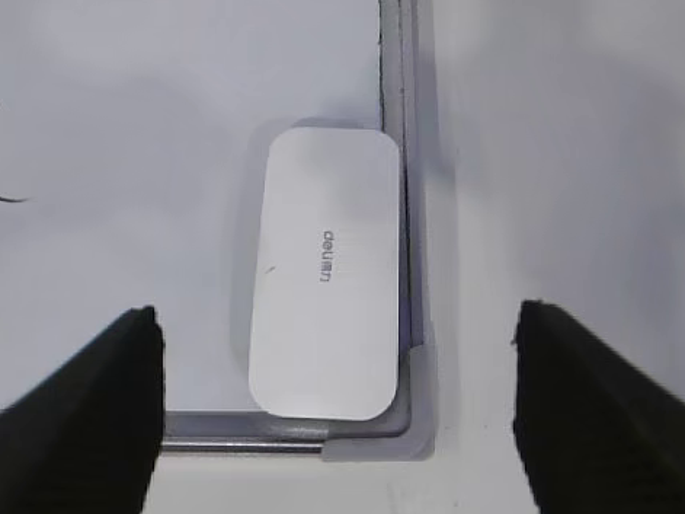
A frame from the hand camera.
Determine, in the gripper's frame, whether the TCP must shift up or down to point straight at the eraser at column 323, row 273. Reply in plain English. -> It's down.
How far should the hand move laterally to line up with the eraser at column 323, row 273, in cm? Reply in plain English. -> Close to 0.3 cm to the left.
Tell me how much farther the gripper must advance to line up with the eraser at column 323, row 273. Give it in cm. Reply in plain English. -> 16.5 cm along the approach axis.
